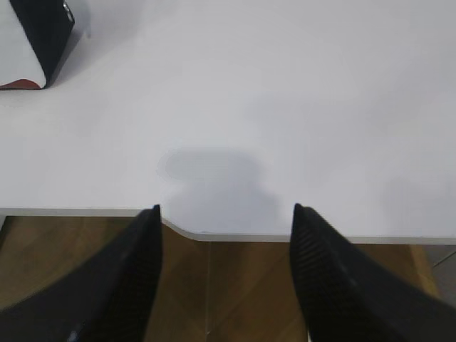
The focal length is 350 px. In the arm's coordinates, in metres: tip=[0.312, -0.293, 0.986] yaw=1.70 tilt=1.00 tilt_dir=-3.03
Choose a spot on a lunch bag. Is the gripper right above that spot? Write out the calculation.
Lunch bag: pixel (35, 35)
Spot straight below the gripper: (214, 320)
Offset right in the picture ~ -0.202 m
Offset up in the picture ~ 0.288 m
Picture right, in the arm's axes = (cos(yaw), sin(yaw)) = (cos(1.70), sin(1.70)) = (-0.129, 0.992)
Picture up, in the arm's axes = (-sin(yaw), cos(yaw)) = (-0.992, -0.129)
Move = offset right * picture right + offset up * picture up = -0.202 * (-0.129, 0.992) + 0.288 * (-0.992, -0.129) = (-0.260, -0.238) m
New position = tip + move = (0.312, -0.293) + (-0.260, -0.238) = (0.052, -0.531) m
Length of the move = sqrt((-0.260)**2 + (-0.238)**2) = 0.352 m
Lined up (within 0.02 m)? 0.352 >= 0.02, so no
